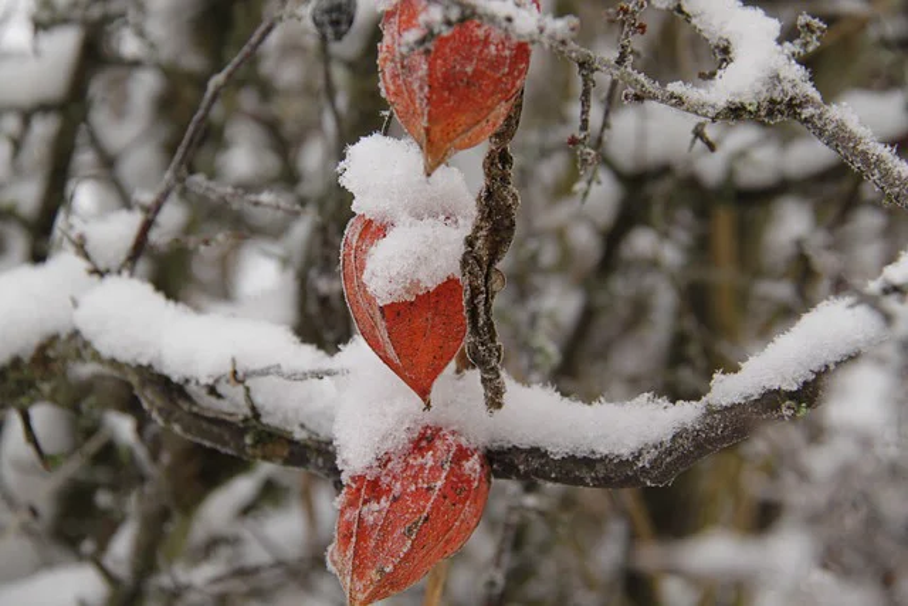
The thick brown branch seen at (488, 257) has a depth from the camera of 32.0cm.
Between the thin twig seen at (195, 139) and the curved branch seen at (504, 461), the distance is 14.9cm.
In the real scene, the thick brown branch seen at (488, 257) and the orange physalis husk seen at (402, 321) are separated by 2.8cm, point to point.
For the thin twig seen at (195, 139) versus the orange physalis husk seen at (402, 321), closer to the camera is the orange physalis husk.
